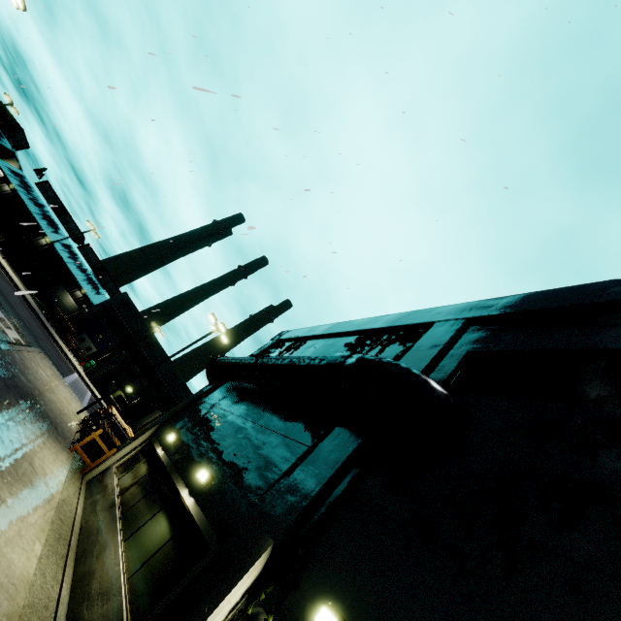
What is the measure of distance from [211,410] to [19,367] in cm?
869

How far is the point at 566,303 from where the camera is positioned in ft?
21.5

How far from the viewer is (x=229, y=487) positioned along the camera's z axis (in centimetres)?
694

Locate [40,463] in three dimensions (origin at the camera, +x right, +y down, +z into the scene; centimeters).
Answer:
(-772, 436, 887)

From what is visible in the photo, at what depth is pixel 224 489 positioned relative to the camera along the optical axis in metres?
6.96

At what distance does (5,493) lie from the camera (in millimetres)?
6320

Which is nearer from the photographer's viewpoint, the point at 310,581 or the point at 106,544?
the point at 310,581

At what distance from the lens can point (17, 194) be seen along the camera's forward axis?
4403 cm

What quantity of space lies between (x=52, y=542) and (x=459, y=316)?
37.2ft

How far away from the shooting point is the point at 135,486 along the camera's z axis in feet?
32.0

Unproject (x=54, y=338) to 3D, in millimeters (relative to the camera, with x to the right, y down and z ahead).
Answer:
(-27637, 2989, 33562)

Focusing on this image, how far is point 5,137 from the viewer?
44.2 m

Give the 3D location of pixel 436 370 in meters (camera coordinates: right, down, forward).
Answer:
(2.89, 1.37, 7.14)

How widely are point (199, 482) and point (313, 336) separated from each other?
7.85m

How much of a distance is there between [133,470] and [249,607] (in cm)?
916

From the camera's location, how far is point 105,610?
17.7 feet

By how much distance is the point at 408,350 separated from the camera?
8.38 meters

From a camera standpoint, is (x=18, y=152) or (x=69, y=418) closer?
(x=69, y=418)

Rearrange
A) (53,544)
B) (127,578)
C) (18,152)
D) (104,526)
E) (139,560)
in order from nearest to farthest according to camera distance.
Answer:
(127,578), (139,560), (53,544), (104,526), (18,152)

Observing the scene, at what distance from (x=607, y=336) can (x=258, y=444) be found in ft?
25.2

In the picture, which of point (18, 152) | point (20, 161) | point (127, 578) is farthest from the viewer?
point (18, 152)

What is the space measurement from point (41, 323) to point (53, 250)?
80.5ft

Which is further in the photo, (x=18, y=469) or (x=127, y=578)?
(x=18, y=469)
